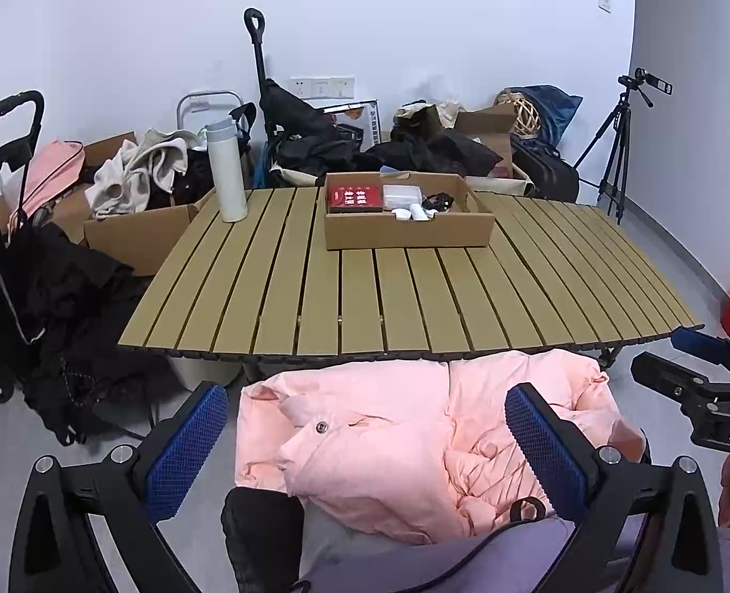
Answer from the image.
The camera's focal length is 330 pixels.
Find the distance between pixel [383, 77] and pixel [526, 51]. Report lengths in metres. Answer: 0.616 m
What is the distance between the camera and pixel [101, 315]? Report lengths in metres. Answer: 0.641 m
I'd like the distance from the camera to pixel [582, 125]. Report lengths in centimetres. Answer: 111.5 cm
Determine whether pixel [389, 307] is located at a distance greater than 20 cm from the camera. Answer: yes
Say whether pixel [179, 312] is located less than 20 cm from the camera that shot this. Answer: no
